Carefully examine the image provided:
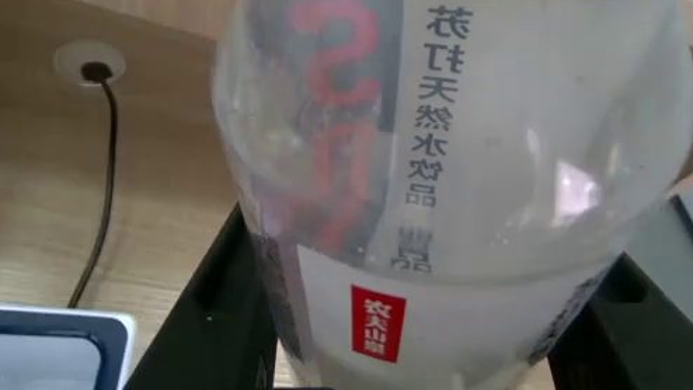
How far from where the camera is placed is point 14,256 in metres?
0.31

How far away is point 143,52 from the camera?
1.420 feet

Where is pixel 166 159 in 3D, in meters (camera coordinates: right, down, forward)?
(-0.151, -0.030, 0.386)

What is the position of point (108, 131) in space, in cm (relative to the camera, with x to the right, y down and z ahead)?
(-19.7, -5.3, 38.2)

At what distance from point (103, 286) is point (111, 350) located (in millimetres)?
81

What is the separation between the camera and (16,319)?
239 mm

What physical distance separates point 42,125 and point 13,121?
0.063 feet

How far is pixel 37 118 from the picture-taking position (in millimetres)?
365

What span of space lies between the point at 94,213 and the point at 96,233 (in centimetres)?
1.6

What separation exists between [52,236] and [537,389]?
39.8 cm

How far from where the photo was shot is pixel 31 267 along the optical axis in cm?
31.1

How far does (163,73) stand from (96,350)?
271 mm

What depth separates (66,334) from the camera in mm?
244

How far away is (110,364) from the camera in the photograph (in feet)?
0.81

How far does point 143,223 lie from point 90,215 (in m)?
0.04

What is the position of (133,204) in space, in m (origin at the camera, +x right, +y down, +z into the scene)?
(-0.164, 0.007, 0.356)

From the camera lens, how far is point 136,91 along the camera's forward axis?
41.1 centimetres

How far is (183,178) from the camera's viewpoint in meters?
0.38
